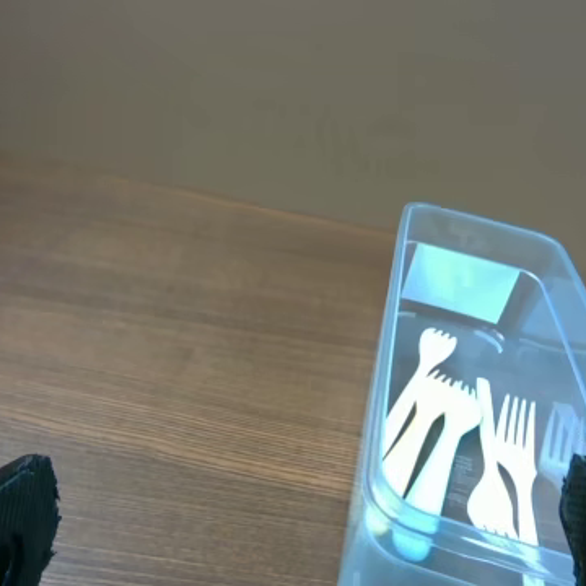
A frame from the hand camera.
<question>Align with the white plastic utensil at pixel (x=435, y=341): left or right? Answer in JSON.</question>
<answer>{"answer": "right"}</answer>
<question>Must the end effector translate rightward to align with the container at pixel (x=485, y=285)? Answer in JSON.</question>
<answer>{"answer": true}</answer>
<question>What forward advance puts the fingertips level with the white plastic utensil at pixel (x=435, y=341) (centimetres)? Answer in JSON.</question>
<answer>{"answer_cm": 31.4}</answer>
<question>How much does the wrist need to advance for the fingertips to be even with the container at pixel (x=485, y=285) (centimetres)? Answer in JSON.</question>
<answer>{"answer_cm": 34.5}</answer>
